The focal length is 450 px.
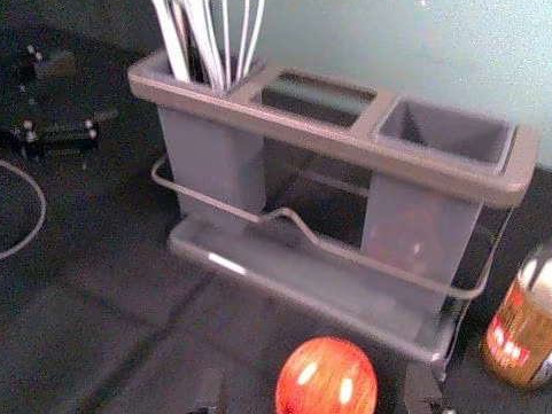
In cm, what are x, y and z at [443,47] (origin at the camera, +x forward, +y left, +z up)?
(72.9, -27.2, 25.9)

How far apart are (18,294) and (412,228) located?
30.6cm

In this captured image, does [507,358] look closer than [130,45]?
Yes

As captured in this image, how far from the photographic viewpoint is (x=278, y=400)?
27.8cm

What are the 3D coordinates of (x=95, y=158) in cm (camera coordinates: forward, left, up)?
(48.4, 19.1, 5.1)

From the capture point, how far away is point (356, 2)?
2.489ft

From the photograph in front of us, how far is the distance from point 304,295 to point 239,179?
3.87 inches

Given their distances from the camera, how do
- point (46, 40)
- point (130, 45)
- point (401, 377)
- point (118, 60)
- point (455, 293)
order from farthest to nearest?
1. point (130, 45)
2. point (46, 40)
3. point (118, 60)
4. point (401, 377)
5. point (455, 293)

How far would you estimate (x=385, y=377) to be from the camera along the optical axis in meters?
0.30

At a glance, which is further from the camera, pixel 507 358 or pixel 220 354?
pixel 220 354

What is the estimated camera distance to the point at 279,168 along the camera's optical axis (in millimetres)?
474

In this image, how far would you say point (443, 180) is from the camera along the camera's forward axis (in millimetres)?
213

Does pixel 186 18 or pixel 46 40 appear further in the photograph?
pixel 46 40

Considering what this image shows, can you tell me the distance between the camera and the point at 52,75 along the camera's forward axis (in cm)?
39.3

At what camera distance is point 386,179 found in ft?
0.80

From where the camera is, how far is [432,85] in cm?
77.8

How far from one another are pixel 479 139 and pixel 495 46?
1.770ft

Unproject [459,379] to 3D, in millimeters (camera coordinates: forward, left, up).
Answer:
(300, -124, -117)

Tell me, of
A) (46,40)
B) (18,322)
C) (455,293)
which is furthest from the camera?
(46,40)

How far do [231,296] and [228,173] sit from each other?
4.08 inches

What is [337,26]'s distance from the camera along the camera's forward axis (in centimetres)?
80.3

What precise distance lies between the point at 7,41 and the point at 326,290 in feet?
2.26

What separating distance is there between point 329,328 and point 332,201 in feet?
0.46
